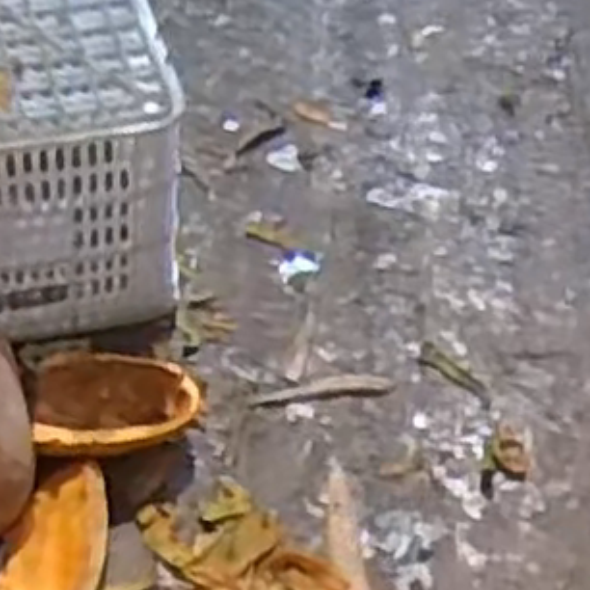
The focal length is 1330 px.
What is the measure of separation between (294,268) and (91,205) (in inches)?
11.64

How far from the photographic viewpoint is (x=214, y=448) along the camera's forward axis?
4.440 feet

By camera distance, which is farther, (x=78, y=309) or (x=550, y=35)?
(x=550, y=35)

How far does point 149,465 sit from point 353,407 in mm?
240

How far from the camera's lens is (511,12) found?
1.862 metres

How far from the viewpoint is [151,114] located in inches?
49.34

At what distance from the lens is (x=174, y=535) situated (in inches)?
50.29

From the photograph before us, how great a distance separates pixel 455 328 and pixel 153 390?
36.5 cm

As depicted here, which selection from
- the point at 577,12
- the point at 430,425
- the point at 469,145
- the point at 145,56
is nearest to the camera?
the point at 145,56

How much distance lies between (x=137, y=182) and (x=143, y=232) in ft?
0.240

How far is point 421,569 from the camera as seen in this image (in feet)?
4.262

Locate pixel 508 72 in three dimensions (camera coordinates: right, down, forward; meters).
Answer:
(0.276, -0.288, 1.794)

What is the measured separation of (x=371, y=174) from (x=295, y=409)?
0.364 metres

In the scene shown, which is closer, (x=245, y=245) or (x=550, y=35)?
(x=245, y=245)

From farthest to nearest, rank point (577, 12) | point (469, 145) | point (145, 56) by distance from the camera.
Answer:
point (577, 12) > point (469, 145) > point (145, 56)

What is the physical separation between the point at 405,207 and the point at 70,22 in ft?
1.613

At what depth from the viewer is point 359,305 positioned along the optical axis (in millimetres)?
1507

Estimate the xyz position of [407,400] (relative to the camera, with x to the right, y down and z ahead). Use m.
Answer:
(0.121, 0.113, 1.436)

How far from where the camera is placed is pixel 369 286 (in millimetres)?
1528

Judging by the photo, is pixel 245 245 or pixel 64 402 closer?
pixel 64 402

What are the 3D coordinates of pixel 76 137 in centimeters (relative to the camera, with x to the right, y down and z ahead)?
(-20.0, -14.3, 123.0)

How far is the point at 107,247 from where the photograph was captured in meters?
1.354

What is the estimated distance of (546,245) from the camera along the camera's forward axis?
5.265 ft
